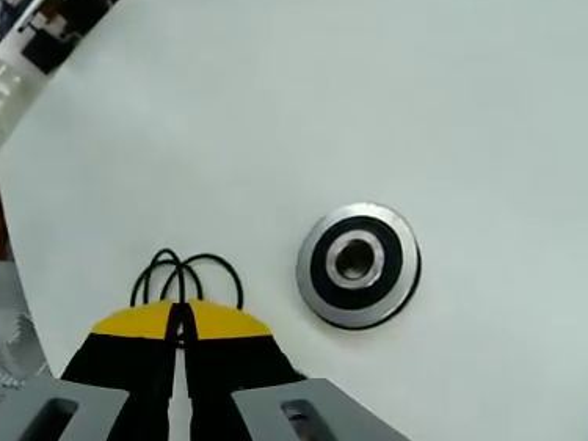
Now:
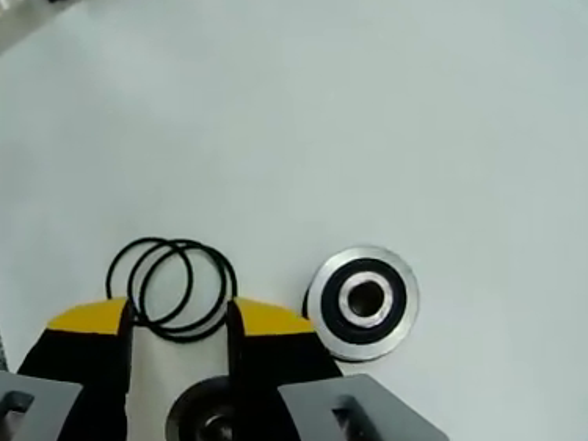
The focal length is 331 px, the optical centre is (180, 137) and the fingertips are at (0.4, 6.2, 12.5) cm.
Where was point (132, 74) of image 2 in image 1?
[120, 114]
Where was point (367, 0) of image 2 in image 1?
out of view
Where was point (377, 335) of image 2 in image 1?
[376, 295]
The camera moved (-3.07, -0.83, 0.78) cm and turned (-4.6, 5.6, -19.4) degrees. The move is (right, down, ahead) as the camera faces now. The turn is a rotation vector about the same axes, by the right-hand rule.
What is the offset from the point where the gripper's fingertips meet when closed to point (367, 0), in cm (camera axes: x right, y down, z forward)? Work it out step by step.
Match in image 1: out of view, so can't triangulate
Estimated depth ≈ 23.6 cm
Right of the camera ≈ 16.2 cm
Down from the camera ≈ -11.8 cm
Offset = (right, down, depth) - fingertips = (16.2, -11.8, 23.6) - (0.4, 6.2, 12.5) = (15.8, -18.0, 11.1) cm
Would the fingertips close on that exact spot? no
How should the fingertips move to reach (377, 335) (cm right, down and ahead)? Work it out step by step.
Match in image 1: (376, 295)
Lens distortion: too large to triangulate
Estimated depth ≈ 7.9 cm
Right of the camera ≈ 6.4 cm
Down from the camera ≈ 6.4 cm
Offset = (right, down, depth) - fingertips = (6.4, 6.4, 7.9) - (0.4, 6.2, 12.5) = (6.0, 0.2, -4.6) cm
Would the fingertips close on that exact spot? no
